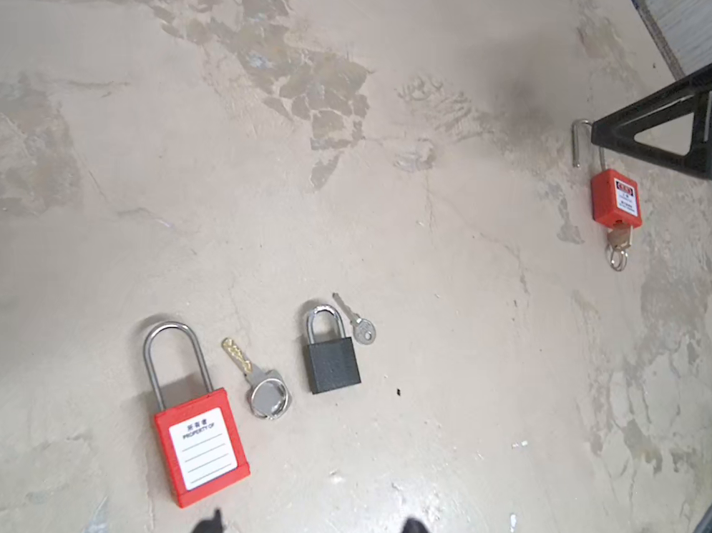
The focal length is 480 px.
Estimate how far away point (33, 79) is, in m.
0.280
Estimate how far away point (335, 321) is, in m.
0.316
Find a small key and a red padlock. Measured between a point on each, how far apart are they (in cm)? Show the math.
Small key: pixel (365, 332), depth ≈ 32.3 cm
Red padlock: pixel (198, 434), depth ≈ 24.6 cm
Offset across the image ≈ 10.2 cm
Depth offset = 32.3 - 24.6 = 7.7 cm
Total distance = √(offset across the image² + depth offset²) = √(10.2² + 7.7²) = 12.8 cm
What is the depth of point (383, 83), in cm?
39.1
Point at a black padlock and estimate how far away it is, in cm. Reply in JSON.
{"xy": [332, 365], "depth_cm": 29.4}
